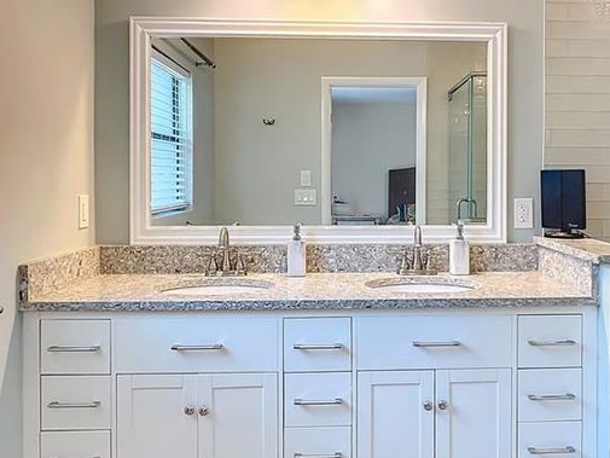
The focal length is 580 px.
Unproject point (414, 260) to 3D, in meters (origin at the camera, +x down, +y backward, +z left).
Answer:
(0.12, -2.30, -0.45)

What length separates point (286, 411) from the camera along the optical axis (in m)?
1.88

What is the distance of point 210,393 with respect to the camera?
74.5 inches

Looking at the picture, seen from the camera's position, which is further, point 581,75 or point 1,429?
point 581,75

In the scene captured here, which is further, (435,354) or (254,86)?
(254,86)

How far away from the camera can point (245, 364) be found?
6.18 feet

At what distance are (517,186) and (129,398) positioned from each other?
1.63 meters

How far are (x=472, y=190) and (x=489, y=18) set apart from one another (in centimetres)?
71

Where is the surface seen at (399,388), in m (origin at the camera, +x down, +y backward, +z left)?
(0.50, -1.87, -0.31)

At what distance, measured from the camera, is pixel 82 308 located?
1.89m

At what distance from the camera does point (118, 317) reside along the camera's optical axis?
6.22 ft

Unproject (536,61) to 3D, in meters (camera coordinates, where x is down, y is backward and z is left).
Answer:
(-0.69, -2.27, -0.96)

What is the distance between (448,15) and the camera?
2.27m

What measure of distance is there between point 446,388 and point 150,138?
1.48 m

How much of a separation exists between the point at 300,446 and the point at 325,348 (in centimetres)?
31

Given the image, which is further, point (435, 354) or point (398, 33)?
point (398, 33)

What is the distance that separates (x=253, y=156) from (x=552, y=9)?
137 cm

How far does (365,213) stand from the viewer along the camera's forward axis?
2.37 meters

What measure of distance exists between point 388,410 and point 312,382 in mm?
258

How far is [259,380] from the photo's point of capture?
1.88 meters

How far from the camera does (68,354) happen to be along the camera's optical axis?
1912mm
